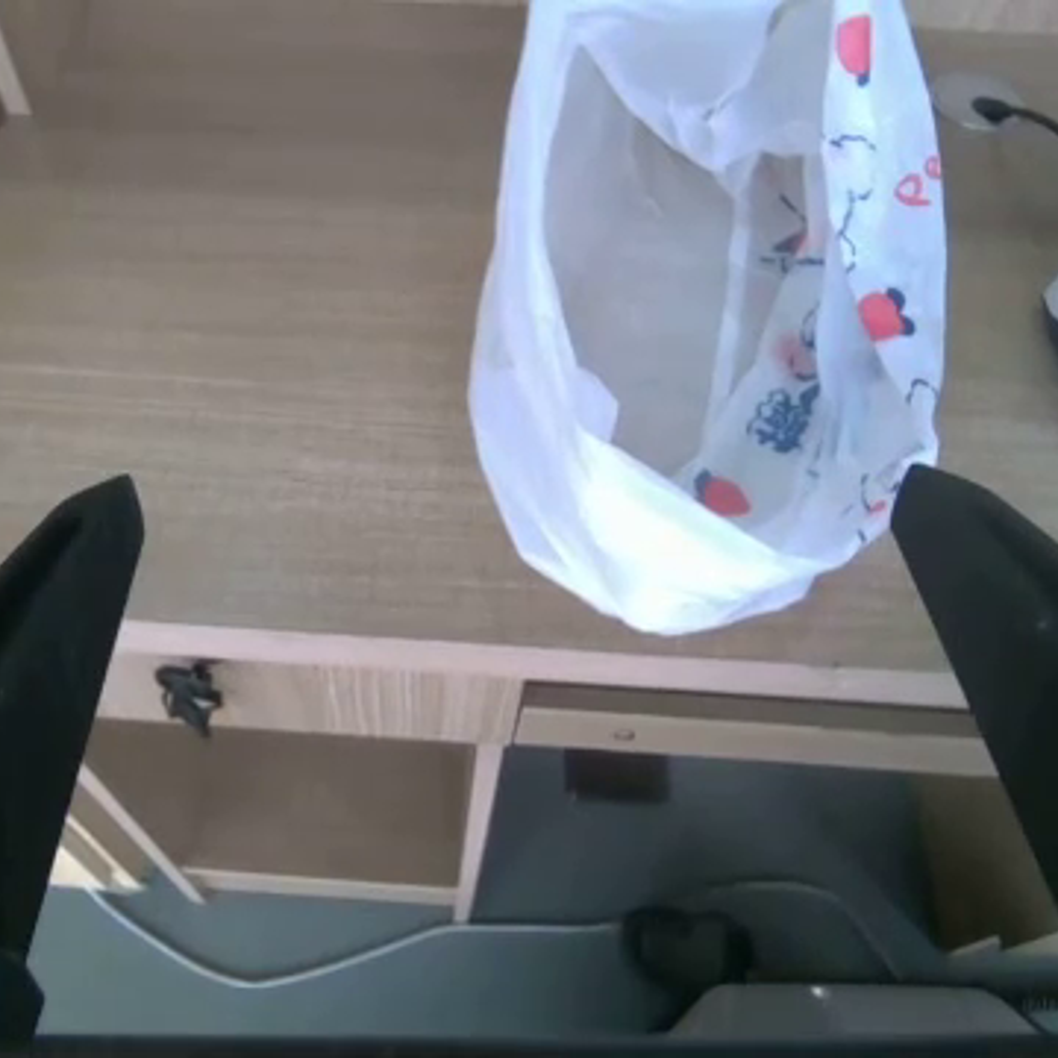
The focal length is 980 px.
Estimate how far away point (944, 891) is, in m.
1.006
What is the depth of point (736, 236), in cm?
52.0
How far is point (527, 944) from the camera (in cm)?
100.9
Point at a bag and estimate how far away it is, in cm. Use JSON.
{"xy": [718, 324], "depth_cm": 49.0}
